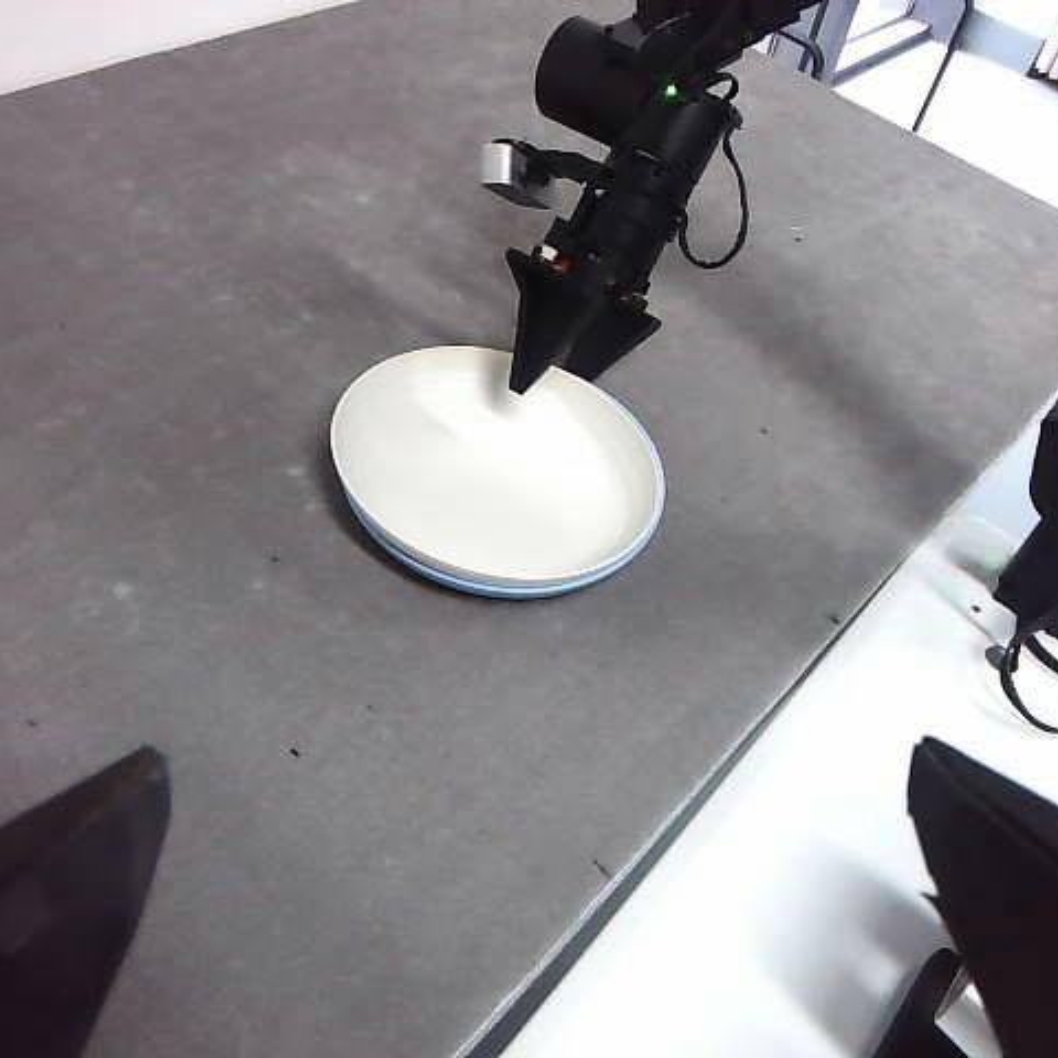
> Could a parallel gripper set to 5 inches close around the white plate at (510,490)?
No
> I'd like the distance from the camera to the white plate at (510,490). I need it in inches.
24.3 inches
